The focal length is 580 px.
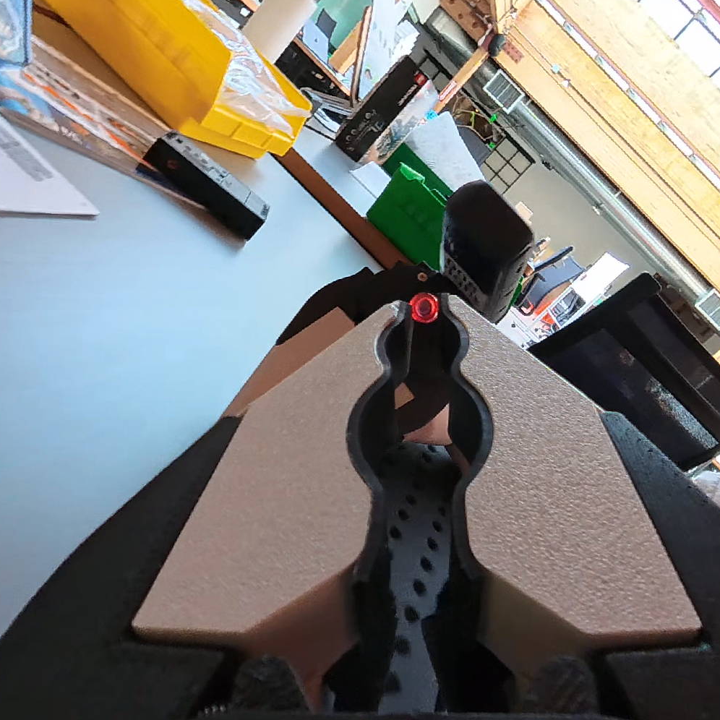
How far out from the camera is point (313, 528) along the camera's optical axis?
0.255 ft

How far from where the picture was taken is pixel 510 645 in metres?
0.07

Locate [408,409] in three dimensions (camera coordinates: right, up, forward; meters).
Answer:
(0.028, -0.025, 0.298)

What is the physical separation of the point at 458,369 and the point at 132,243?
0.34 m

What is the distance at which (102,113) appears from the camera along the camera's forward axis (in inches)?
20.18

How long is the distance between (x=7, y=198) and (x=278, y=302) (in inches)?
7.97

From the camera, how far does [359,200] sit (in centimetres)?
102.2

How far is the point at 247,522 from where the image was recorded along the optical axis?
0.262ft

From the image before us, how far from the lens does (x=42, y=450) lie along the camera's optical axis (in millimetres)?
228

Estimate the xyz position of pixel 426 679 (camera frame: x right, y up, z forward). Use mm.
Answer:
(30, -132, 241)

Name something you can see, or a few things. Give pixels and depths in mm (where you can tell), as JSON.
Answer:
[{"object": "small red round-ended pin", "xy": [424, 307]}, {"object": "black rectangular module", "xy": [209, 181], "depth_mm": 508}, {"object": "yellow parts bin", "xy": [156, 23], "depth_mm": 601}, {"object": "pale grey tabletop", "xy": [96, 338], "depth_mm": 296}]

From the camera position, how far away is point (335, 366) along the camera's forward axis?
10.9 centimetres

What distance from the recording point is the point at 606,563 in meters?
0.07
